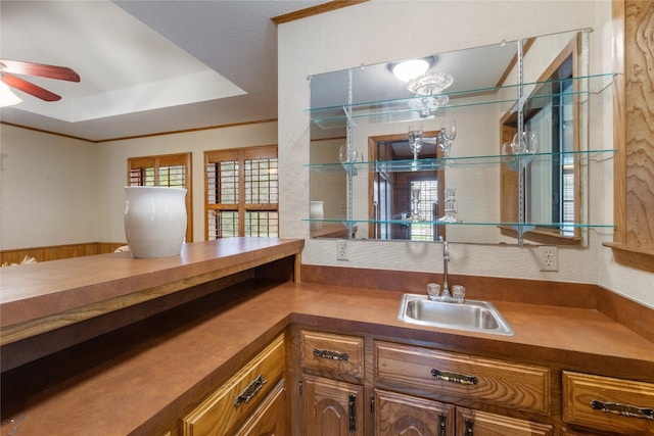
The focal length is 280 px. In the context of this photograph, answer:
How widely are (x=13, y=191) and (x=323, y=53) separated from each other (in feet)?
15.4

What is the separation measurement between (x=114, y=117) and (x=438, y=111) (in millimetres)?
3864

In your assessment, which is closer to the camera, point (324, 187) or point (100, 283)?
point (100, 283)

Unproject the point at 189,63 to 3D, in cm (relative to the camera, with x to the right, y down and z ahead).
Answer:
(-136, -153, 279)

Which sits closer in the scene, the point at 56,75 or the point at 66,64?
the point at 56,75

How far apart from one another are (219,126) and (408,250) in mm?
3513

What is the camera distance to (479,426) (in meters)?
0.94

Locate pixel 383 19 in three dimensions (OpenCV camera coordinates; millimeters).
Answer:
(323, -1128, 1599)

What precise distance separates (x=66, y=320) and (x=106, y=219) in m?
5.09

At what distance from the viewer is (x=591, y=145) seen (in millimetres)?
1264

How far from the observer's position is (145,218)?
0.94 m

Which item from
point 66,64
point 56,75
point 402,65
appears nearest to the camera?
point 402,65

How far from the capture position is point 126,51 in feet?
8.23

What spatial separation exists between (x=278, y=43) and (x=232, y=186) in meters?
2.48

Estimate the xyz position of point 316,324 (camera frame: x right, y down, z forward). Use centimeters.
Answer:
(-4, 44, 116)

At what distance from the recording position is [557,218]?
1335 millimetres

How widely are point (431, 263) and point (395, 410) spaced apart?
0.71 m

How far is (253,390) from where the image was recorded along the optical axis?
0.95m

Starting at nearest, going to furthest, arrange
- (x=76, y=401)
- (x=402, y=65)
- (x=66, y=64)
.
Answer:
(x=76, y=401) < (x=402, y=65) < (x=66, y=64)

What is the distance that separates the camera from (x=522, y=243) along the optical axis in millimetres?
1363

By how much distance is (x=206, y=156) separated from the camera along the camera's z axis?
4094 mm

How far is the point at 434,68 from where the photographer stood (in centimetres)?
152

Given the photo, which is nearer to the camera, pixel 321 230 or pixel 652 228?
pixel 652 228
